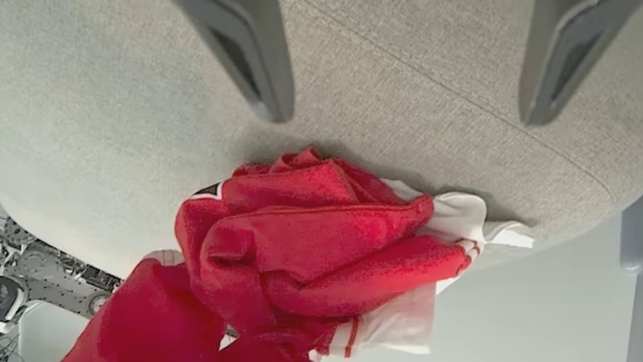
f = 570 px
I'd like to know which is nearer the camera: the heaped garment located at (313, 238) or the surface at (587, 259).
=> the heaped garment located at (313, 238)
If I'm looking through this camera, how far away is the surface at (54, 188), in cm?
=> 65.3 cm
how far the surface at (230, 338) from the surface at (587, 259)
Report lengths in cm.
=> 53.5 cm
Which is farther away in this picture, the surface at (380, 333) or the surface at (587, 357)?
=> the surface at (587, 357)
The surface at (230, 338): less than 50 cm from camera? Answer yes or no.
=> yes
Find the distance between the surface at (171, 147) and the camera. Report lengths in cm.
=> 41.9 cm
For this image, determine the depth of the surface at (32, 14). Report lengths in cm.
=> 34.0 cm
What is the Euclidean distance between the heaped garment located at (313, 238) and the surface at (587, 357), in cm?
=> 47.0 cm
